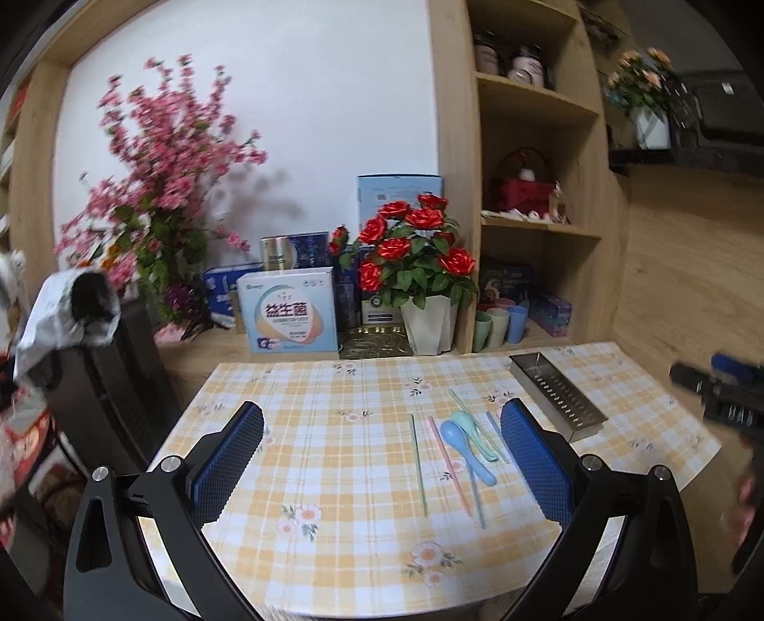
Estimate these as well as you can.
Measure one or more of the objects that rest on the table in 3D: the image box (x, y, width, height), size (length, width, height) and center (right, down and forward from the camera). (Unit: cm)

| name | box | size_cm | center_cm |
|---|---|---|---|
| blue plastic spoon | [440, 420, 57, 66] | [13.7, 2.6, 2.4] | [14.1, 23.0, 42.1] |
| green plastic spoon | [450, 410, 49, 52] | [11.8, 2.8, 1.7] | [16.1, 21.7, 46.3] |

